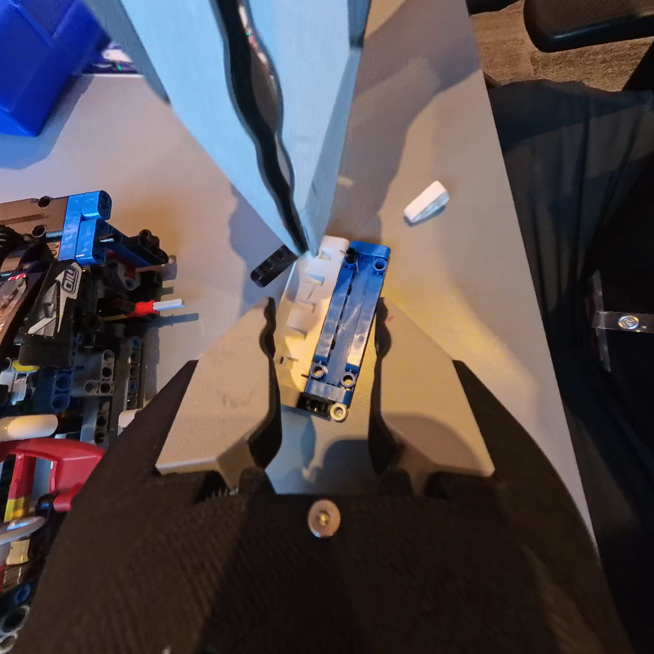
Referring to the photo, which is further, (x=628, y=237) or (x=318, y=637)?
(x=628, y=237)

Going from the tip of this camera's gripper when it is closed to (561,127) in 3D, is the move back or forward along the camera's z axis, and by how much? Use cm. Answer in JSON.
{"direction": "forward", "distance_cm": 12.0}

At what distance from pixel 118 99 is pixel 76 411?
237 mm

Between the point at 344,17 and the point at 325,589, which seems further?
the point at 344,17

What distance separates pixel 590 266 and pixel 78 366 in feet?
1.243

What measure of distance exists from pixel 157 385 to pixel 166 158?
160 millimetres

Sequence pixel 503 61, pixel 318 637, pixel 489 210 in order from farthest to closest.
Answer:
1. pixel 503 61
2. pixel 489 210
3. pixel 318 637

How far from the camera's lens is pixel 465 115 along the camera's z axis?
18.0 cm

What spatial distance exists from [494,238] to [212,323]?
6.71 inches

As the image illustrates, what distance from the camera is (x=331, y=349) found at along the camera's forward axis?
144mm

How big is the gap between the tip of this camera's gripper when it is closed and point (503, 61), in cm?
147.2

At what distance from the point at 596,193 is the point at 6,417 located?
423mm

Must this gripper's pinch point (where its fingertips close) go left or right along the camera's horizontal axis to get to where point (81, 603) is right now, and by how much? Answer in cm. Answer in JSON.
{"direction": "left", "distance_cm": 3.8}

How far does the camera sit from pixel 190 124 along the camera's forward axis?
89mm

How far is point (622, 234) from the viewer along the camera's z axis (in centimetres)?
21.0

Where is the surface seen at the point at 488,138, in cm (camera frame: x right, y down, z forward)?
(10.2, -12.0, 17.4)

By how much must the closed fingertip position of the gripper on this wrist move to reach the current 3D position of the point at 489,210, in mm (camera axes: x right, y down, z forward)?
(96, -54, 10)

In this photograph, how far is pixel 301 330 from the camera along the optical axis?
14.7cm

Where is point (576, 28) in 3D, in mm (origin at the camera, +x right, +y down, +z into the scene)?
(186, -222, 204)

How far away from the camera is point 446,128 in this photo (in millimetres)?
179

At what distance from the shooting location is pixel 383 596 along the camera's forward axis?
4.1cm

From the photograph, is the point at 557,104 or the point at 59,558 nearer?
the point at 59,558

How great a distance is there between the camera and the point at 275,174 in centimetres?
10.2

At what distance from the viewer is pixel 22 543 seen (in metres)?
0.113

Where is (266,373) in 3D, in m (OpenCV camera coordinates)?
(-0.019, 0.015, 0.087)

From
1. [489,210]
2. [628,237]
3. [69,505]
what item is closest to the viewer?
[69,505]

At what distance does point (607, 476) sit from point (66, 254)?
0.380 metres
